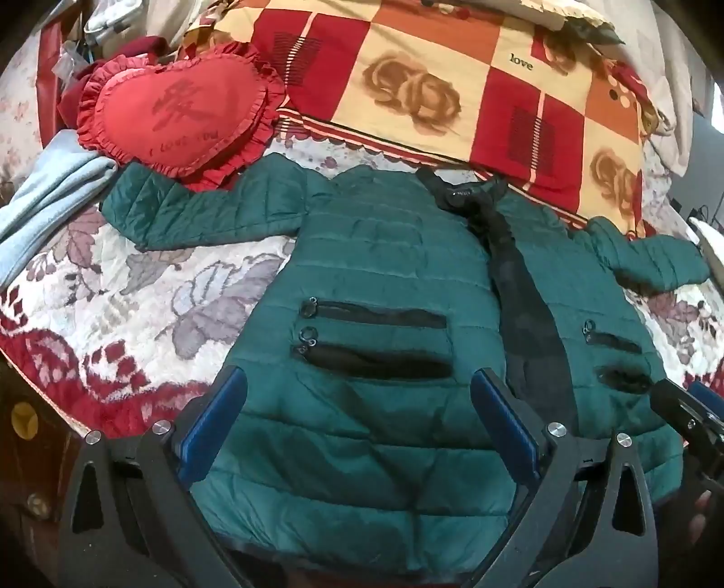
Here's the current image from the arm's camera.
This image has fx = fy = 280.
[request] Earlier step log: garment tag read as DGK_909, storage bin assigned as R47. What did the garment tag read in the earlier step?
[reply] DGK_909
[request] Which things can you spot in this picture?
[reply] I can see a quilted jacket, a heart-shaped cushion, a patterned cloth with roses, a floral bedspread, a light blue cloth and gripper jaws.
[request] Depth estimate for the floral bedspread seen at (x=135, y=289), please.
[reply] 278 millimetres
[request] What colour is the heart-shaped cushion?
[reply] The heart-shaped cushion is red.
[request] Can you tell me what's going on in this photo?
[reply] A quilted jacket is spread out on a floral bedspread with its sleeves out to the sides, while gripper jaws reach in from the bottom of the view.
